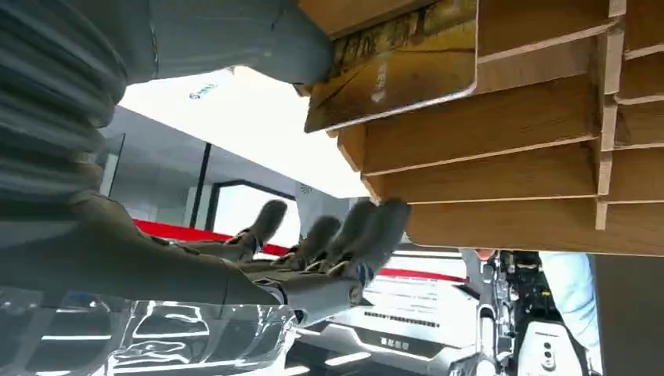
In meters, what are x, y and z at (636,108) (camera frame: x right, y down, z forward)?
(0.108, -0.029, 0.119)

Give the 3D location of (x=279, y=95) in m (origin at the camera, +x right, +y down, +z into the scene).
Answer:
(-0.051, -0.092, 0.326)

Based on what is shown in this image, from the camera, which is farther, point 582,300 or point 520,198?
point 582,300

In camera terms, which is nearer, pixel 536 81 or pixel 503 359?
pixel 536 81

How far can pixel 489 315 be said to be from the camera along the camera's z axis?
1834 millimetres

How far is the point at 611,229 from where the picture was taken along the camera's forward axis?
155mm

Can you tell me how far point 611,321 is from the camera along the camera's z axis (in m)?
0.206

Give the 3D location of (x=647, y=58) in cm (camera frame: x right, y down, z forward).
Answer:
(9.7, -4.1, 10.4)

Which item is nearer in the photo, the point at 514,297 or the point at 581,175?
the point at 581,175

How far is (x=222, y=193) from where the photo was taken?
113.80 inches

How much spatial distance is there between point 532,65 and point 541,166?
4.7cm

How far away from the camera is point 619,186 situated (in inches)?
5.37

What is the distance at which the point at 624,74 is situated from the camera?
105 millimetres

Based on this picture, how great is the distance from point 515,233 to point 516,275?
75.71 inches

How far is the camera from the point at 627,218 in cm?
15.3

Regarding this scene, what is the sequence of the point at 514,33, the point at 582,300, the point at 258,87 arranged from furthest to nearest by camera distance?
the point at 582,300 > the point at 258,87 > the point at 514,33

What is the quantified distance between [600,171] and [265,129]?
0.343 meters

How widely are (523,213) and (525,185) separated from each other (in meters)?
0.028

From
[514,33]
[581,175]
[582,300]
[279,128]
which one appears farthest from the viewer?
[582,300]

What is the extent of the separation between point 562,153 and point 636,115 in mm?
32

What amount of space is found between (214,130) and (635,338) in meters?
0.430

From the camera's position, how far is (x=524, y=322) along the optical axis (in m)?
1.698

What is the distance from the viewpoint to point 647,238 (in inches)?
5.83
